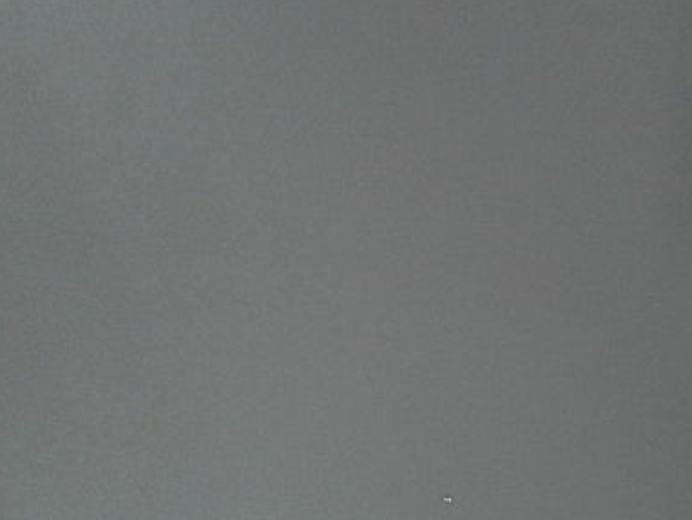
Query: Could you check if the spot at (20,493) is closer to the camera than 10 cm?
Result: no
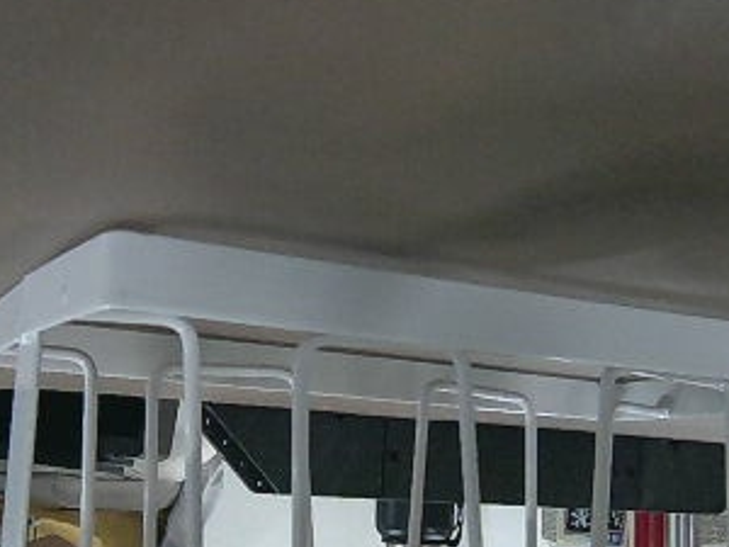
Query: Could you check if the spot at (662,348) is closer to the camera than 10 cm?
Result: no
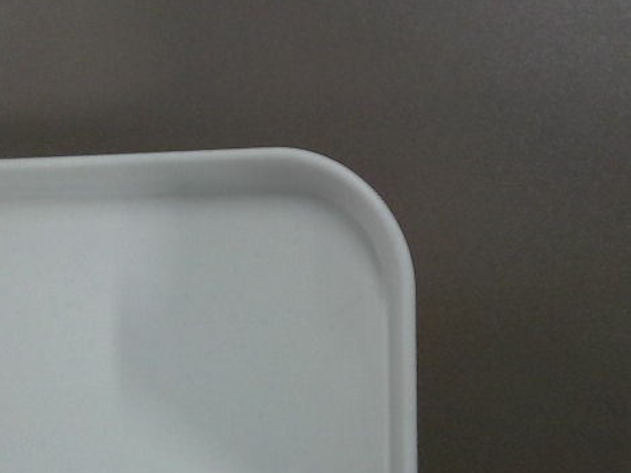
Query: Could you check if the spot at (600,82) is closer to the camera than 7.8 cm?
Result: no
